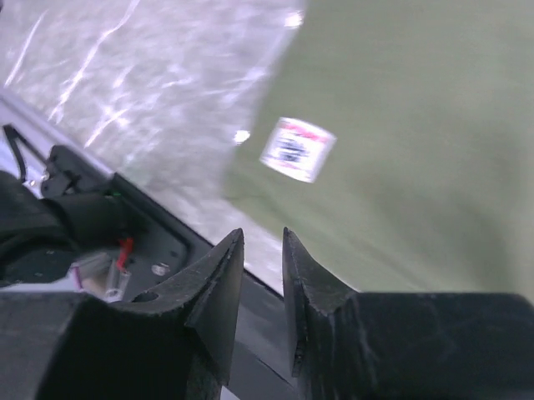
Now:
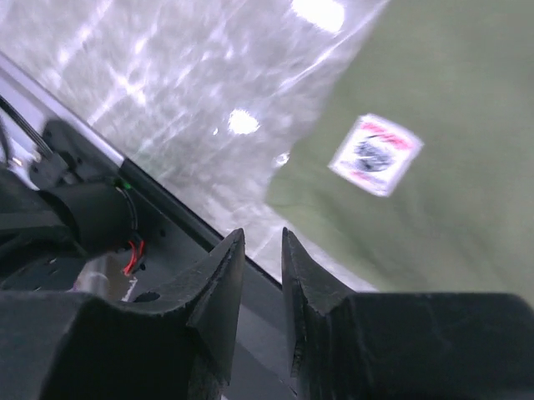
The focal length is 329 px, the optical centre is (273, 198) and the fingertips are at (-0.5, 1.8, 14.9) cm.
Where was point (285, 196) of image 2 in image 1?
[235, 190]
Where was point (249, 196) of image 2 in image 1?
[210, 193]
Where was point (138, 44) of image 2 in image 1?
[117, 80]
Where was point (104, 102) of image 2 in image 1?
[95, 128]
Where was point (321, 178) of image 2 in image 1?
[260, 173]
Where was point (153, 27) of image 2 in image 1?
[129, 66]
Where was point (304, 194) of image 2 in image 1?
[249, 187]
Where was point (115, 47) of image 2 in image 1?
[100, 84]
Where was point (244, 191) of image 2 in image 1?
[206, 189]
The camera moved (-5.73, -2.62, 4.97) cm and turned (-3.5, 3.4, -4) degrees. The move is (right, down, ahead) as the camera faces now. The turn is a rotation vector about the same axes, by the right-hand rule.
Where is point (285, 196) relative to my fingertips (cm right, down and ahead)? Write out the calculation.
In image 1: (235, 190)
Lens distortion: small
With the camera's turn undone = (235, 190) rotated by (3.5, -3.4, 4) degrees = (216, 166)
Shift in x = 216 - 285 = -69 px
Pixels from centre = 216 - 273 = -57 px
Depth = (focal length * move right - pixels from centre * move ahead) / shift = (329 * (-5.73) - (-57) * 4.97) / (-69) = (-1885.17 - (-283.29)) / (-69) = -1601.88 / (-69) = 23.2 cm
Right of the camera = (x - centre x) * depth / focal length = (285 - 273) * 23.2 / 329 = 0.8 cm
Down from the camera = (y - centre y) * depth / focal length = (196 - 198) * 23.2 / 329 = -0.1 cm
From the fingertips = (right, down, depth) - fingertips = (0.8, -0.1, 23.2) - (-0.5, 1.8, 14.9) = (1.3, -1.9, 8.3) cm
Is that point where the fingertips would close? no
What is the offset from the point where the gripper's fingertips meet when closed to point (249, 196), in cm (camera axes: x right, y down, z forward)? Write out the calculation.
In image 1: (210, 193)
Lens distortion: small
With the camera's turn undone = (210, 193) rotated by (3.5, -3.4, 4) degrees = (190, 168)
Shift in x = 190 - 249 = -59 px
Pixels from centre = 190 - 273 = -83 px
Depth = (focal length * move right - pixels from centre * move ahead) / shift = (329 * (-5.73) - (-83) * 4.97) / (-59) = (-1885.17 - (-412.51)) / (-59) = -1472.66 / (-59) = 25.0 cm
Right of the camera = (x - centre x) * depth / focal length = (249 - 273) * 25.0 / 329 = -1.8 cm
Down from the camera = (y - centre y) * depth / focal length = (196 - 198) * 25.0 / 329 = -0.2 cm
From the fingertips = (right, down, depth) - fingertips = (-1.8, -0.2, 25.0) - (-0.5, 1.8, 14.9) = (-1.3, -2.0, 10.1) cm
Is that point where the fingertips would close? no
